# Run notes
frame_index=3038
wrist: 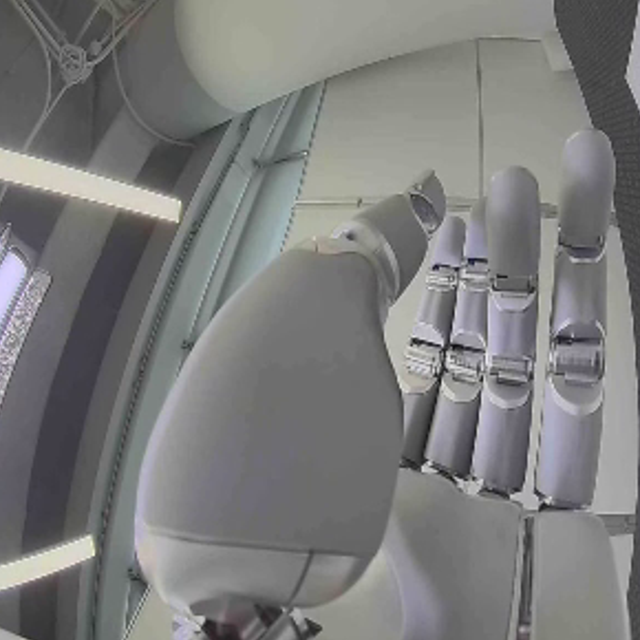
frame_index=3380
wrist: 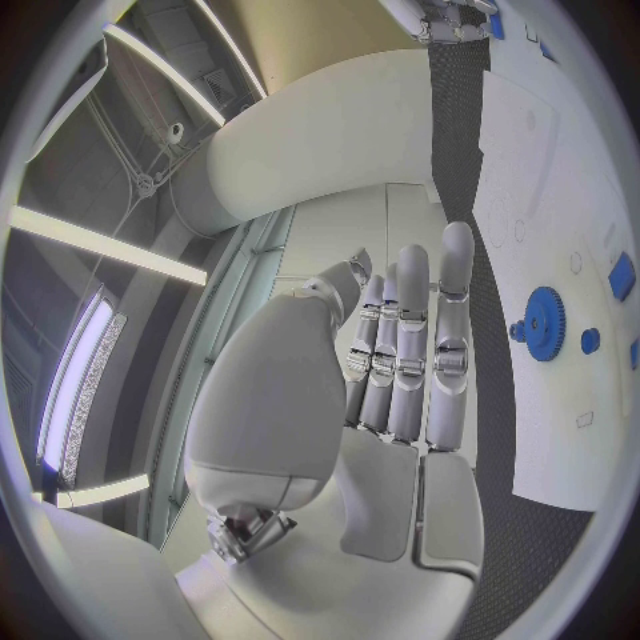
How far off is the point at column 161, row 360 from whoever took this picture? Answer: 1.27 m, roughly.
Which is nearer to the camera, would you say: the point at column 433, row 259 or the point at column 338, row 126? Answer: The point at column 338, row 126 is closest.
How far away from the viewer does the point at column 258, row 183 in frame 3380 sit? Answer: I'd say 1.28 m.
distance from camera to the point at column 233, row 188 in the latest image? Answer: Approximately 1.30 m.
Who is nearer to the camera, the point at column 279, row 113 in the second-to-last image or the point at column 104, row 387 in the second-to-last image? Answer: Looks like the point at column 104, row 387 in the second-to-last image.
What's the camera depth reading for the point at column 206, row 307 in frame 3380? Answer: I'd say 1.60 m.
